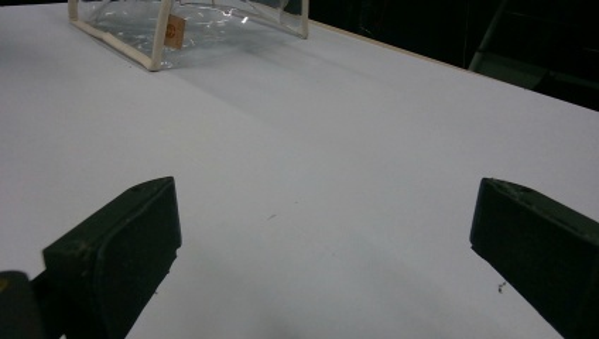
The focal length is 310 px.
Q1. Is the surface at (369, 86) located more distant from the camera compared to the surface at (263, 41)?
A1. no

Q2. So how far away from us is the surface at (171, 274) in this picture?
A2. about 14.5 cm

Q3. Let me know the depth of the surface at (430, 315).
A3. about 14.4 cm

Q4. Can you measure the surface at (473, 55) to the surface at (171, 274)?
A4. about 180.6 cm

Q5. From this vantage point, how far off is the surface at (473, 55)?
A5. about 154.8 cm

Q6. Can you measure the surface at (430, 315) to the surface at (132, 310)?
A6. about 13.2 cm

